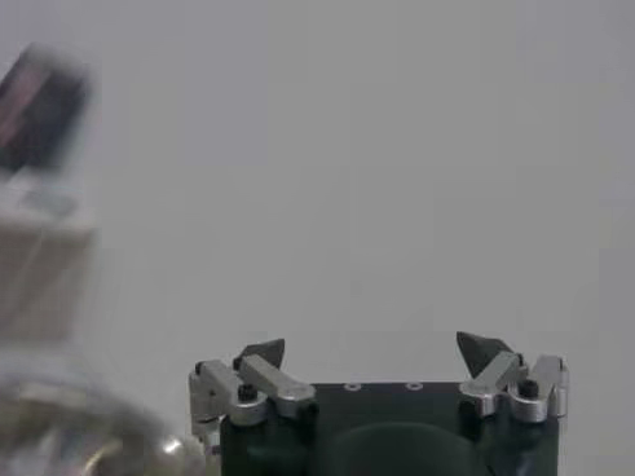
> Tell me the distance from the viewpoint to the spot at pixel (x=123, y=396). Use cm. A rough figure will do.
69 cm
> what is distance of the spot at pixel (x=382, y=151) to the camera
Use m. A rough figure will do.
0.52 m
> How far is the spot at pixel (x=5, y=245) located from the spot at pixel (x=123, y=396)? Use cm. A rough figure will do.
35 cm
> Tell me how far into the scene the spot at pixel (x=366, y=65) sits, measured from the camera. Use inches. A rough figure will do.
22 in
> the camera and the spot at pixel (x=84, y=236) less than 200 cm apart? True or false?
true
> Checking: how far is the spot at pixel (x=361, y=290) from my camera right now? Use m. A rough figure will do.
0.50 m
